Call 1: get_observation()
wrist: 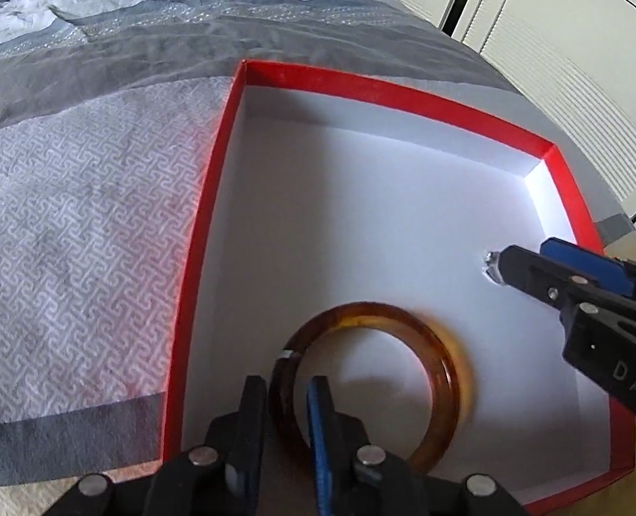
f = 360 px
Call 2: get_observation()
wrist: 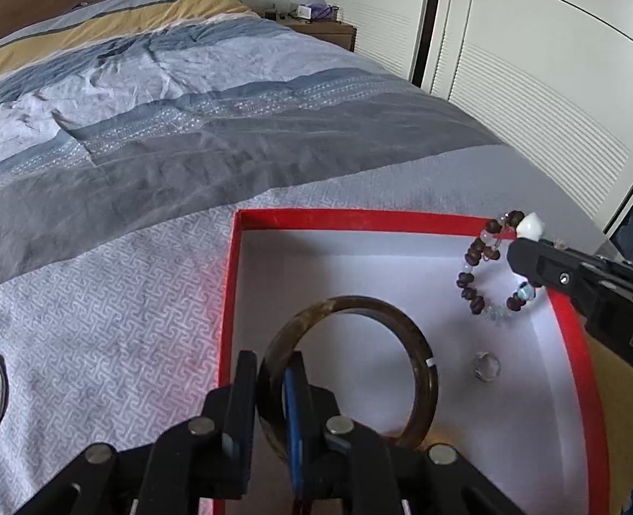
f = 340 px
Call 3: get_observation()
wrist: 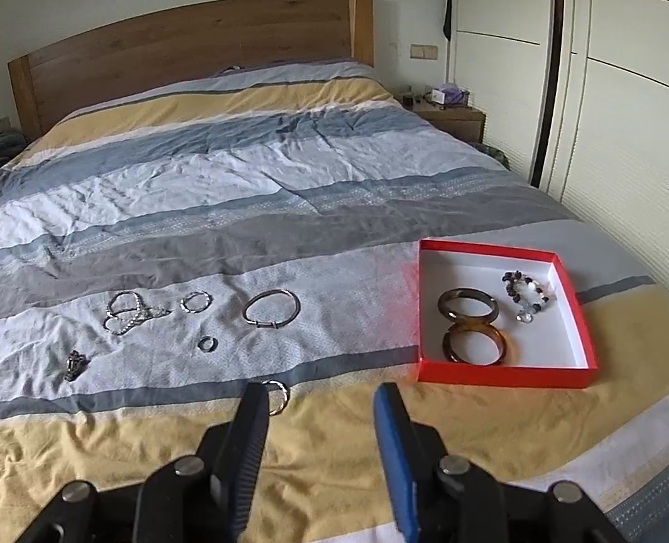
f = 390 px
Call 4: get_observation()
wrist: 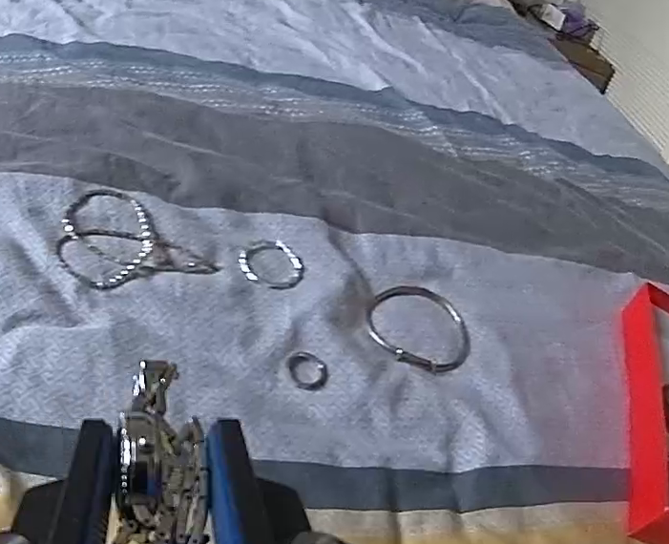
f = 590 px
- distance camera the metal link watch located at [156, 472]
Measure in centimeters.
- That's 10.1 cm.
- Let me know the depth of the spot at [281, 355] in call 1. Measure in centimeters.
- It's about 12.5 cm away.
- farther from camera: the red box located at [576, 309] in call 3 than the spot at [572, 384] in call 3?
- yes
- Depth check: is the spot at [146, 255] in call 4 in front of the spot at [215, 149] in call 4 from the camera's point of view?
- yes
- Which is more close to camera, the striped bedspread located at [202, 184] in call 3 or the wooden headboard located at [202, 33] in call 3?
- The striped bedspread is in front.
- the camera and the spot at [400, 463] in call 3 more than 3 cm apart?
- yes
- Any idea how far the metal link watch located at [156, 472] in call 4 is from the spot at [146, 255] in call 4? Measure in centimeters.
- 25.1 cm or so.
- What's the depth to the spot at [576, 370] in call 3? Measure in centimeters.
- About 34.0 cm.
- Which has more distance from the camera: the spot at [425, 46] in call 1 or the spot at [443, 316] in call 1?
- The spot at [425, 46] in call 1 is further away.
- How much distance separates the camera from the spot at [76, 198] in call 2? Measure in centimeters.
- It's roughly 23.2 cm from the lens.
